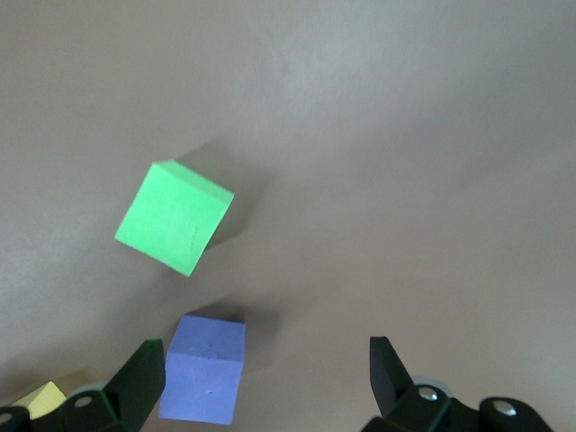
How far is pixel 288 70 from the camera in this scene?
288mm

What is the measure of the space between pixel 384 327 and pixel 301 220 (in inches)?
5.46

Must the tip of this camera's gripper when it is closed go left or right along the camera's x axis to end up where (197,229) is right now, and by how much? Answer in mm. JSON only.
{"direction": "left", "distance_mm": 55}

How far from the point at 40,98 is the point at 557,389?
0.577 meters

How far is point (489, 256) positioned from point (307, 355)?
20.3 cm

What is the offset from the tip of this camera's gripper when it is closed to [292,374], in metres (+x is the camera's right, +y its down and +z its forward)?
(0.013, 0.097, 0.183)

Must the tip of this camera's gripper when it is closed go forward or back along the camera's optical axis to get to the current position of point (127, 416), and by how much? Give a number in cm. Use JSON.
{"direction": "back", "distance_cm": 4.8}

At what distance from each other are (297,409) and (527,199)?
308 millimetres

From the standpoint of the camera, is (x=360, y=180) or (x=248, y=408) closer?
(x=360, y=180)

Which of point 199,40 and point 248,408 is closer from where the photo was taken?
point 199,40

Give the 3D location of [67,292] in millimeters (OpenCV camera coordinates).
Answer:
(-200, 68, 309)

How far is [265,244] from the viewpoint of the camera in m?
0.317

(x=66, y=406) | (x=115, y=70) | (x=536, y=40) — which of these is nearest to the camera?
(x=66, y=406)

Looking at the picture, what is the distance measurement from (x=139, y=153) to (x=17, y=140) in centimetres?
9.6

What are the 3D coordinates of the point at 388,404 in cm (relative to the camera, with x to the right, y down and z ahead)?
(3.5, 6.6, 12.1)

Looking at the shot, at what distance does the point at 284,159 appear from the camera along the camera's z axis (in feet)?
0.993

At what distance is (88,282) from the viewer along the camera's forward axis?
0.309 m

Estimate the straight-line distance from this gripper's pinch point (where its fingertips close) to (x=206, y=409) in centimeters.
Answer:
16.0

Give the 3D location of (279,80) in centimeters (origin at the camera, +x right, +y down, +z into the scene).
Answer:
(-0.9, -11.4, 28.9)

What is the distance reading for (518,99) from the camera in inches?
12.16

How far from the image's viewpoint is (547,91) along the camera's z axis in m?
0.309

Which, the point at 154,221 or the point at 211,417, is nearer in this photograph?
the point at 154,221

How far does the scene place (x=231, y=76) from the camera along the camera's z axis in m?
0.285

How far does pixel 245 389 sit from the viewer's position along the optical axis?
34.6 cm

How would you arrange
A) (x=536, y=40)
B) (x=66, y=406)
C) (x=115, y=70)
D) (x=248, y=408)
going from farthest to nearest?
(x=248, y=408) > (x=536, y=40) > (x=115, y=70) > (x=66, y=406)

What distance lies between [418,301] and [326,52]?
245 millimetres

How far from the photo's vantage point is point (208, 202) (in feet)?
0.805
